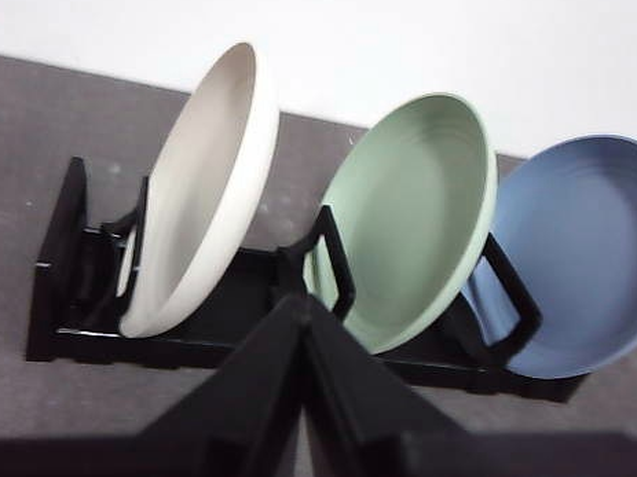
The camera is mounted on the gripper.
### How far is it, along the gripper's heading, from the fingertips to the blue plate at (593, 250)?
33.8 centimetres

### How much approach distance remains between the fingertips and the rack at (69, 297)?
26.1 centimetres

### The cream plate at (200, 195) closer than 20 centimetres to the fingertips?
no

### Is the blue plate at (593, 250) left or right of the robot hand?
right

### Determine the left-right offset of the rack at (69, 297) from the fingertips.
15.5 centimetres to the left

